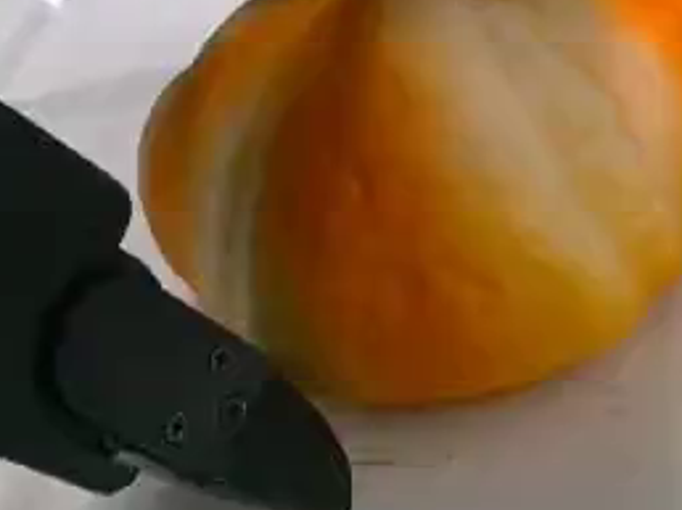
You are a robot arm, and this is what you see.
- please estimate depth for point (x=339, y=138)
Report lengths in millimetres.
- 130mm.
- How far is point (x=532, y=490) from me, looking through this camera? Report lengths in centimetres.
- 13.8cm.
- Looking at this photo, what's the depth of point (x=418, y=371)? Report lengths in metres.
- 0.135m.
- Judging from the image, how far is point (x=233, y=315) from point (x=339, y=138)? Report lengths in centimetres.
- 3.4cm.
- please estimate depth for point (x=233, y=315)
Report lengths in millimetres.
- 150mm.
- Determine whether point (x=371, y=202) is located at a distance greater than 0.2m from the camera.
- Nope.
